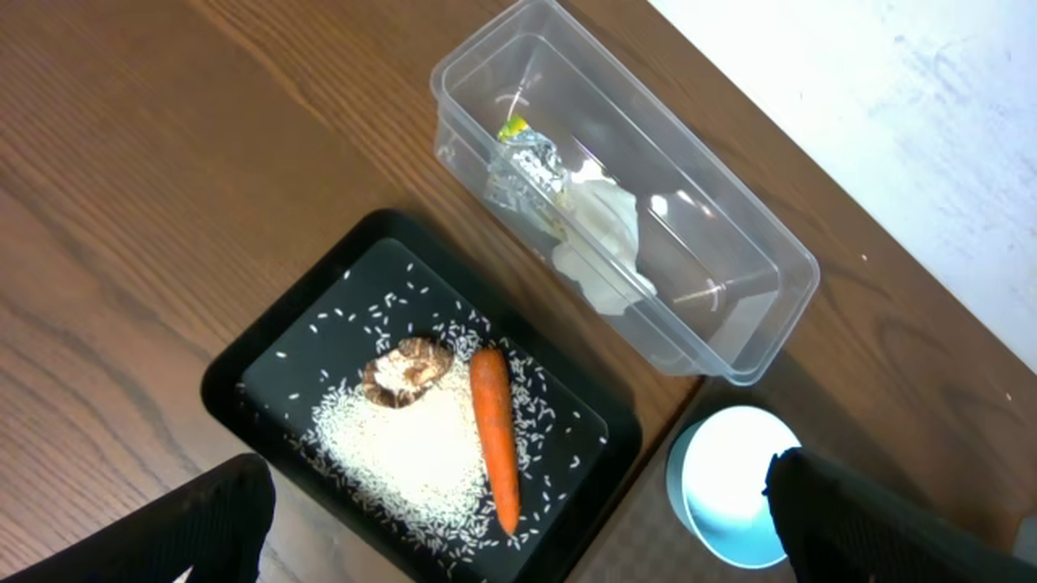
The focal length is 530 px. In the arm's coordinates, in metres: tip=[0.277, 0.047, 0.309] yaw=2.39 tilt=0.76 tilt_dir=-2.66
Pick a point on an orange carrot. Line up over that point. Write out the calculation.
Orange carrot: at (491, 389)
Spot straight below the gripper: (391, 438)
Offset right in the picture ≈ 0.068 m
Offset up in the picture ≈ 0.036 m
Picture right, in the arm's axes = (cos(yaw), sin(yaw)) = (cos(2.39), sin(2.39)) = (-0.731, 0.683)
Picture up, in the arm's axes = (-sin(yaw), cos(yaw)) = (-0.683, -0.731)
Move = offset right · picture right + offset up · picture up = 0.068 · (-0.731, 0.683) + 0.036 · (-0.683, -0.731) = (-0.074, 0.020) m
Target = tip + move = (0.277, 0.047) + (-0.074, 0.020) = (0.203, 0.067) m
Distance to move = √((-0.074)² + 0.020²) = 0.077 m
Lined up to begin with (within 0.02 m)? 0.077 ≥ 0.02, so no
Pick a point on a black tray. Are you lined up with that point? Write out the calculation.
Black tray: at (391, 253)
Spot straight below the gripper: (391, 438)
Offset right in the picture ≈ -0.009 m
Offset up in the picture ≈ 0.142 m
Picture right, in the arm's axes = (cos(yaw), sin(yaw)) = (cos(2.39), sin(2.39)) = (-0.731, 0.683)
Picture up, in the arm's axes = (-sin(yaw), cos(yaw)) = (-0.683, -0.731)
Move = offset right · picture right + offset up · picture up = -0.009 · (-0.731, 0.683) + 0.142 · (-0.683, -0.731) = (-0.090, -0.110) m
Target = tip + move = (0.277, 0.047) + (-0.090, -0.110) = (0.187, -0.063) m
Distance to move = √((-0.090)² + (-0.110)²) = 0.142 m
Lined up (within 0.02 m)? 0.142 ≥ 0.02, so no
